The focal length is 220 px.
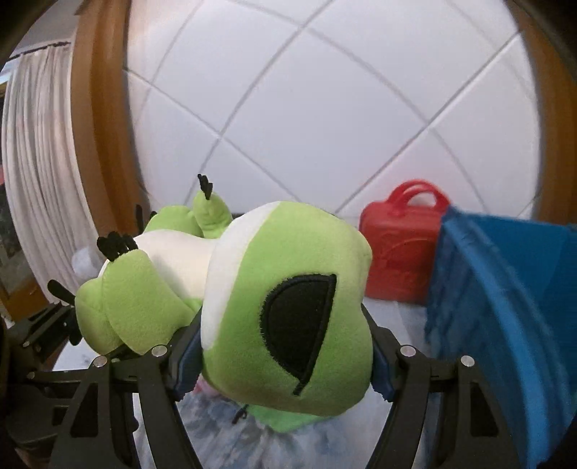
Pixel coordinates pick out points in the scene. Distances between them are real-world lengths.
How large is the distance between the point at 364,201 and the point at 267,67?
1.532 ft

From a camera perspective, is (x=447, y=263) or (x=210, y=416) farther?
(x=210, y=416)

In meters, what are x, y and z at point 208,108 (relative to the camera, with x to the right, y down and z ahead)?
(-0.238, -0.429, 0.570)

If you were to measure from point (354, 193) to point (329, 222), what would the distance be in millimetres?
512

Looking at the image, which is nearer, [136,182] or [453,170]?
[453,170]

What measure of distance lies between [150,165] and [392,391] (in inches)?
38.45

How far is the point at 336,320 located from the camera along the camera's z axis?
8.4 cm

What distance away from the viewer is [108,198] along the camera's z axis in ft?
2.337

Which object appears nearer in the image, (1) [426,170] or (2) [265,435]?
(2) [265,435]

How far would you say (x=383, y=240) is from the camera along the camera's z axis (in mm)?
442

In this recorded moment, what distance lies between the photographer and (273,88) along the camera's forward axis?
0.493m

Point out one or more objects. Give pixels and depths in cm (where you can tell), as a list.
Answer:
- blue bin (505,307)
- red toy case (400,252): 43.7 cm

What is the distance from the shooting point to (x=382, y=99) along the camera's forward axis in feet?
1.393

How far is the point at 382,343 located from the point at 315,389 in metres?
0.036

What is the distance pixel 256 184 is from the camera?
2.140ft

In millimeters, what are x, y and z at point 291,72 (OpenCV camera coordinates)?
(18, -458, 455)

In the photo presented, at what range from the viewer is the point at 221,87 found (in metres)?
0.523

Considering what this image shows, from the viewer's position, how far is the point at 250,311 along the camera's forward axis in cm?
8.3
